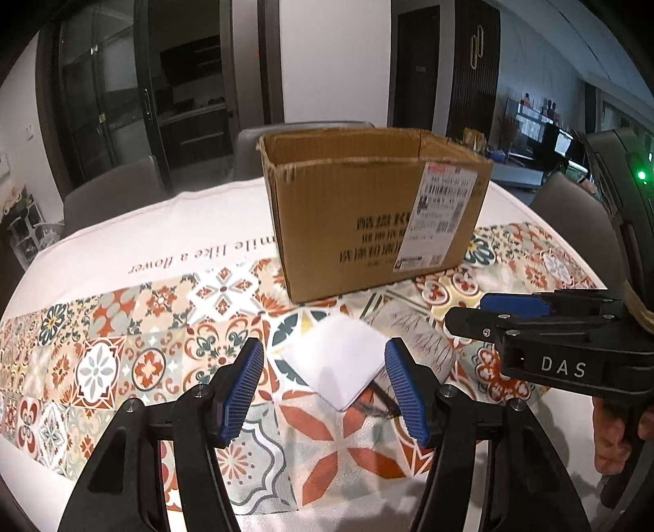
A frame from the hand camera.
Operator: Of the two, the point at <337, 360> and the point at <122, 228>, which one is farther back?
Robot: Of the point at <337, 360> and the point at <122, 228>, the one farther from the camera is the point at <122, 228>.
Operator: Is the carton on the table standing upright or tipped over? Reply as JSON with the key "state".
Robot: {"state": "upright"}
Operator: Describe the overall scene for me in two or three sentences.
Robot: A table with a patterned tile-style cloth sits in a room with grey chairs around it and dark-framed glass doors behind. A carton and a small pale flat item rest on the table. Black gripper jaws with blue pads reach in from the bottom, and another black device with a hand near it is on the right.
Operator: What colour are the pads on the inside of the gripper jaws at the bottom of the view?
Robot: Blue
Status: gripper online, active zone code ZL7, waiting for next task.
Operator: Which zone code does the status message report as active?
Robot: ZL7
